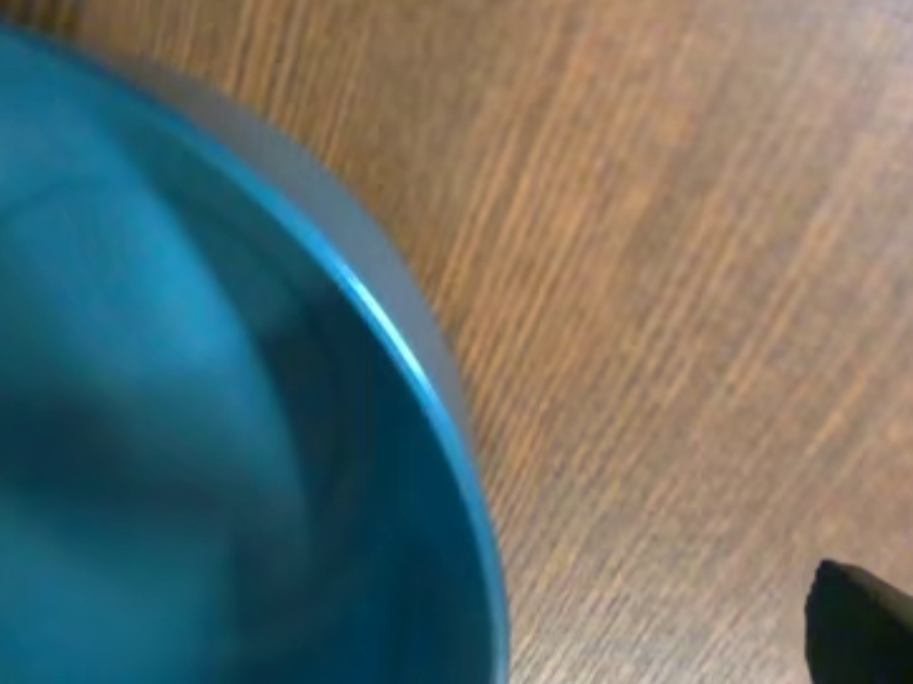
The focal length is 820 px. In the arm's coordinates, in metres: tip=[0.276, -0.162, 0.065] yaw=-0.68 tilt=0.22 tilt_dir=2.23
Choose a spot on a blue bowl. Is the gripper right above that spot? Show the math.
Blue bowl: at (6, 329)
Spot straight below the gripper: (450, 355)
Offset right in the picture ≈ -0.095 m
Offset up in the picture ≈ -0.001 m
Picture right, in the arm's axes = (cos(yaw), sin(yaw)) = (cos(-0.68), sin(-0.68)) = (0.778, -0.629)
Picture up, in the arm's axes = (-sin(yaw), cos(yaw)) = (0.629, 0.778)
Move = offset right × picture right + offset up × picture up = -0.095 × (0.778, -0.629) + (-0.001) × (0.629, 0.778) = (-0.075, 0.059) m
Goal = tip + move = (0.276, -0.162) + (-0.075, 0.059) = (0.201, -0.103) m
Length of the move = √((-0.075)² + 0.059²) = 0.095 m
Lined up (within 0.02 m)? 0.095 ≥ 0.02, so no
